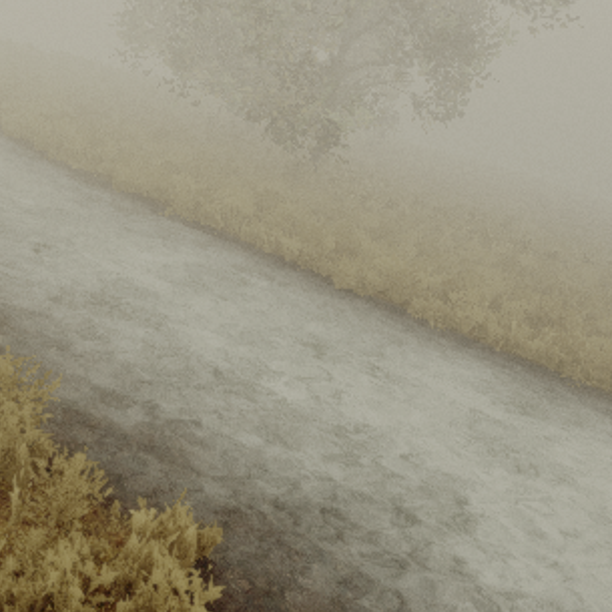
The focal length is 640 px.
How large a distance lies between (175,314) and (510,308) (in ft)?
23.9

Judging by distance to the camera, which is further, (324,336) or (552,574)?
(324,336)

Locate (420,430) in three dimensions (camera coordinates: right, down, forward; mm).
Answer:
(1308, 1424, 7779)

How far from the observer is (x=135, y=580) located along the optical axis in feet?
13.5

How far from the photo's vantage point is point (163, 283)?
9317 millimetres

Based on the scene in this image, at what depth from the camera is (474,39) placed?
60.6 ft

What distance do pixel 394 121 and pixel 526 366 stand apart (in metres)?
25.3

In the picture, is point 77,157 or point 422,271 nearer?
point 422,271

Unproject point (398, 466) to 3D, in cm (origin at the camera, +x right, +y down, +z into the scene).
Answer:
(92, 163, 687)

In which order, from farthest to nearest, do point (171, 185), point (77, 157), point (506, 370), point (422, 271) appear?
point (77, 157) → point (171, 185) → point (422, 271) → point (506, 370)

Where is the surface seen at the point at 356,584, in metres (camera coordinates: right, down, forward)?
(0.35, 2.06, 5.03)

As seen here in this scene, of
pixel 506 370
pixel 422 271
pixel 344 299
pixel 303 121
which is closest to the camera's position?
pixel 506 370

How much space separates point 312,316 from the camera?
10003 millimetres

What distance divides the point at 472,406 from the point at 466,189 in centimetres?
2179

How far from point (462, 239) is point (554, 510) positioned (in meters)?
12.0

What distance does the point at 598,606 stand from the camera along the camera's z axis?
5892 millimetres

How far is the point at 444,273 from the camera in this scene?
43.9ft

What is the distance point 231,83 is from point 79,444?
16.1 meters

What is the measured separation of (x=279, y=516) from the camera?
5437mm

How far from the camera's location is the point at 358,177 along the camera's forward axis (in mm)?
20387

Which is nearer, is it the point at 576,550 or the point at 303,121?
the point at 576,550

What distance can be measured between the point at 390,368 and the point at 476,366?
1776 millimetres
